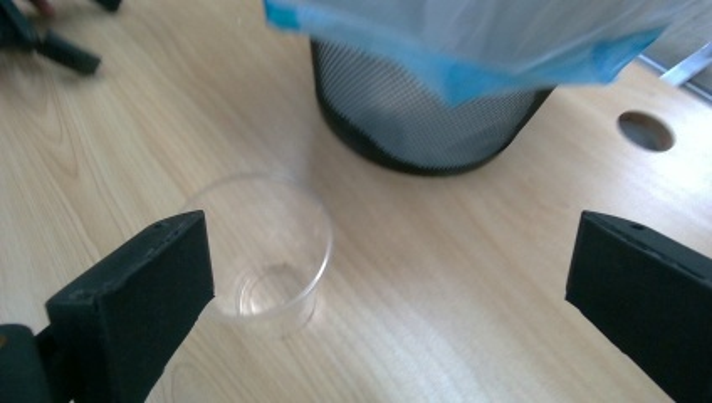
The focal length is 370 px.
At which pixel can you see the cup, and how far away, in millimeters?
[264,252], 253 millimeters

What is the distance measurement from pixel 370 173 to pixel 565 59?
15.0 centimetres

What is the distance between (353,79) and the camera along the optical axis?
0.831 ft

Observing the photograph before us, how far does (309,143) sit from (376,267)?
0.390 feet

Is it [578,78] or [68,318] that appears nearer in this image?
[68,318]

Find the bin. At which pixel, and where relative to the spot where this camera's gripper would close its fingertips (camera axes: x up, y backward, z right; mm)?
(418,108), offset (67, -126, 33)

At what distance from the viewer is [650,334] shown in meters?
0.070

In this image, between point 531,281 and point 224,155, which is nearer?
point 531,281

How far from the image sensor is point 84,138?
295 mm

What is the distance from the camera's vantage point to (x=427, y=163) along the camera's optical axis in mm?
278

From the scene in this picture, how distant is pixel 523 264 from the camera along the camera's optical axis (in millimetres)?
257

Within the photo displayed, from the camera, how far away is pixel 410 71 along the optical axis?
0.538ft

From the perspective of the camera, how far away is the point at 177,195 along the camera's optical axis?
27.2cm

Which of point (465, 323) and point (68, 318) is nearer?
point (68, 318)

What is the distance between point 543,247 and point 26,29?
0.429 metres

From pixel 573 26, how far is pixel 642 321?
139mm

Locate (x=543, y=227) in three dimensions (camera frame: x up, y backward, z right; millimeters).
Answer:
(-20, -273, 141)

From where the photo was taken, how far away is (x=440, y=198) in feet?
0.923

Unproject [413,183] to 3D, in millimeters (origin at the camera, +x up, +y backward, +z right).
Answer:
(13, -287, 46)
